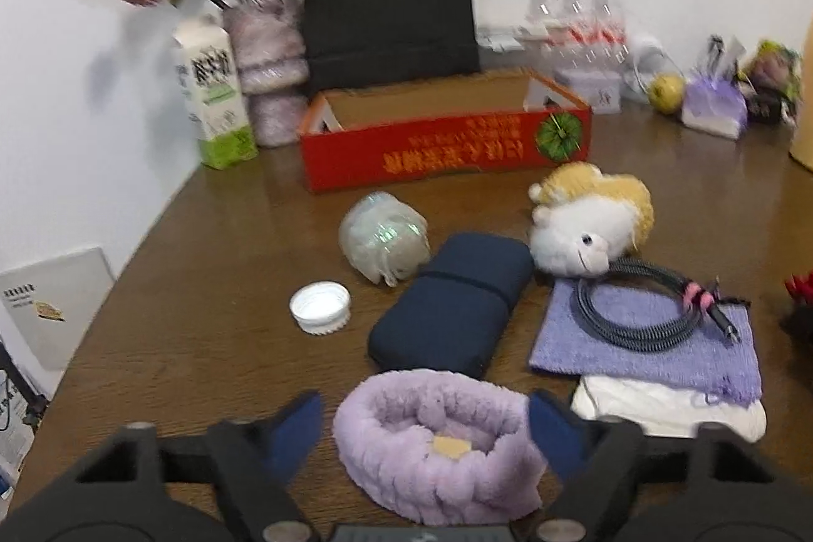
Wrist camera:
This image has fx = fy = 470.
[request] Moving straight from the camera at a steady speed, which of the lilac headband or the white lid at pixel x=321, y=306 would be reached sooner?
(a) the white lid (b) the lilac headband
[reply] b
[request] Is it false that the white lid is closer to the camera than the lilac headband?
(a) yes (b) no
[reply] a
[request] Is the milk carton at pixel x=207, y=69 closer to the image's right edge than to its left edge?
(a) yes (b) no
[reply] b
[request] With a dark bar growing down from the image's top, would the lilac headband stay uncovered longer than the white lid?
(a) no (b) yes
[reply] b
